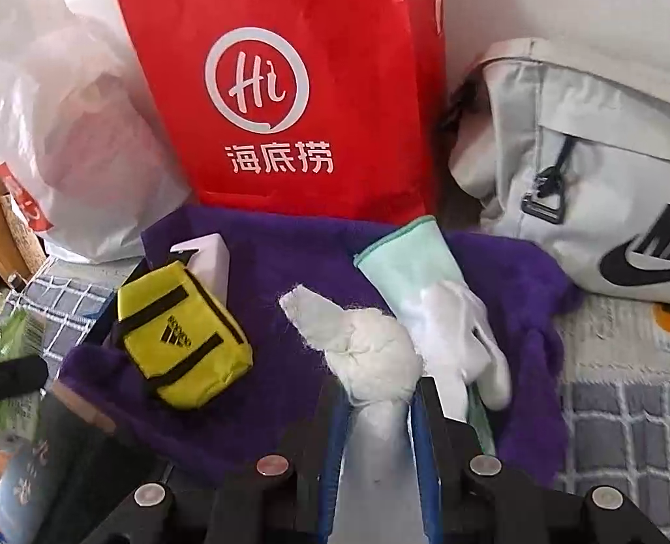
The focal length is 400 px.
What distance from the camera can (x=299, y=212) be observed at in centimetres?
33.8

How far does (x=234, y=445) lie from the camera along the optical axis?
23.3 centimetres

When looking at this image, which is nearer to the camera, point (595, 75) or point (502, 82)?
point (595, 75)

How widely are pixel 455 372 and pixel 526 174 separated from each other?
0.495 ft

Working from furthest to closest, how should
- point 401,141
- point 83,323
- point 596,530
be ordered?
point 83,323 → point 401,141 → point 596,530

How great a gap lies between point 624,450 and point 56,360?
0.473 metres

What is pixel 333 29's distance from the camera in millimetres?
217

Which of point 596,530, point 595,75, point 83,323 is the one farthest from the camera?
point 83,323

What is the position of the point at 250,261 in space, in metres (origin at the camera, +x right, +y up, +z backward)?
(-0.075, 0.010, -0.348)

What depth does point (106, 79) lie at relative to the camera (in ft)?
1.123

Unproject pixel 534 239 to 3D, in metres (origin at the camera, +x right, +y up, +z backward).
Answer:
(0.141, 0.024, -0.260)

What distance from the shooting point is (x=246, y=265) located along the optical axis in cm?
34.6

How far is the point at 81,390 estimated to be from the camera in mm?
231

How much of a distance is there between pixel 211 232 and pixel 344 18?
22.8cm

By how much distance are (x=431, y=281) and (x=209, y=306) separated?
6.20 inches

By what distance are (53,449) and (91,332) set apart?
0.400ft

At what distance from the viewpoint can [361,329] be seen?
0.119 meters

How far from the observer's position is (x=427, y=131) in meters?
0.270

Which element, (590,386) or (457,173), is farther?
(457,173)

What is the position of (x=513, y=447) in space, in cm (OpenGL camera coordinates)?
(9.1, -9.1, -17.9)

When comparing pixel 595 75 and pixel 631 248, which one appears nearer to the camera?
pixel 595 75

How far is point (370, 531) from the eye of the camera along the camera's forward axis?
9.5 centimetres

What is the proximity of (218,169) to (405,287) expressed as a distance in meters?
0.194
